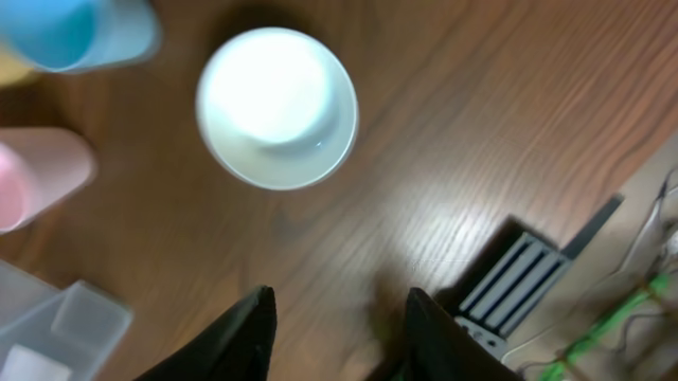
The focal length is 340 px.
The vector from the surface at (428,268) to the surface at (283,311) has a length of 161 mm.
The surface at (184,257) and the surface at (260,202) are 103 mm apart.
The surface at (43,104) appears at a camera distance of 305 mm.
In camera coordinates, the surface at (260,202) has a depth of 331 mm.
